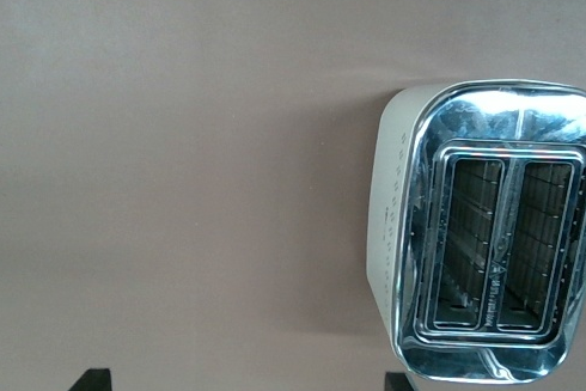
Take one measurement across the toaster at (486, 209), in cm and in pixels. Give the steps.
Physical size ≈ 24.4 cm
Edges: (468, 380), (501, 80)
Size in the image = √((501 − 468)² + (380 − 80)²) = 302 px
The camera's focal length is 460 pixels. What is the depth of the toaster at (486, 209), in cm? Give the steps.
Depth = focal length × physical size ÷ size in the image = 460 × 24.4 ÷ 302 = 37.2 cm
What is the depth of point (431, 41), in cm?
49.1
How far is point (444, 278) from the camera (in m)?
0.425
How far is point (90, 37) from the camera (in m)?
0.498
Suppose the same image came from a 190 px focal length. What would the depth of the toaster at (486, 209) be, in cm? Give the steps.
Depth = focal length × physical size ÷ size in the image = 190 × 24.4 ÷ 302 = 15.4 cm
